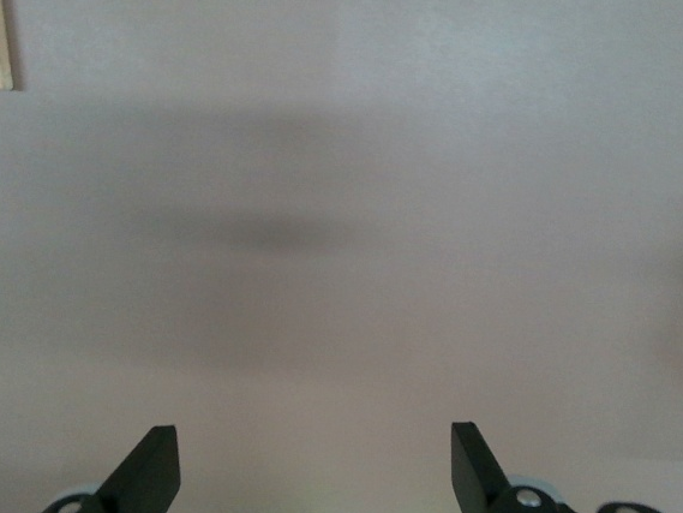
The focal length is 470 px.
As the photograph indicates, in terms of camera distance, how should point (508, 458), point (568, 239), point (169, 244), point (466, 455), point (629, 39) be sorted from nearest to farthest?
point (466, 455) → point (629, 39) → point (568, 239) → point (169, 244) → point (508, 458)

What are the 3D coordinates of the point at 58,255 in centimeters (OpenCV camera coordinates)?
(-32.5, -0.1, 53.4)

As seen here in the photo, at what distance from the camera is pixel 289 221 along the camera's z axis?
501 mm

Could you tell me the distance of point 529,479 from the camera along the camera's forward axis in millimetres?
588

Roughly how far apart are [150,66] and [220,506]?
22.47 inches

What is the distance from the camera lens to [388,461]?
60.0 centimetres

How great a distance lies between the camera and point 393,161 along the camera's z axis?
1.547 feet

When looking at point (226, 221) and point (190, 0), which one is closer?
point (190, 0)

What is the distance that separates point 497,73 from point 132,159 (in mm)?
378

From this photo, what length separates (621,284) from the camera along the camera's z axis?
496mm

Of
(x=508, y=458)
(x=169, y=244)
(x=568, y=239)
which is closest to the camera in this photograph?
(x=568, y=239)

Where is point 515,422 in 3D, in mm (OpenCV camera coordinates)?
(214, 204, 565)

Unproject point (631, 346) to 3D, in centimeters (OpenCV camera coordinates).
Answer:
(33.0, 10.3, 51.9)

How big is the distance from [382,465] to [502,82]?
47.8cm

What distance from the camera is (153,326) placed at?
0.557m

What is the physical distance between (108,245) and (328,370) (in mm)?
291

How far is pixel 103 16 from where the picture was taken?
44.7 centimetres

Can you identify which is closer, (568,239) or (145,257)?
(568,239)

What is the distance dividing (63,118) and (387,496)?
60.0cm

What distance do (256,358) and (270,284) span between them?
101 millimetres

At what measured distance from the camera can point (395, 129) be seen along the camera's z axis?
0.461 meters

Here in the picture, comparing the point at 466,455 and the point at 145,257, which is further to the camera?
the point at 145,257

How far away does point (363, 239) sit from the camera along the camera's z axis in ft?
1.645
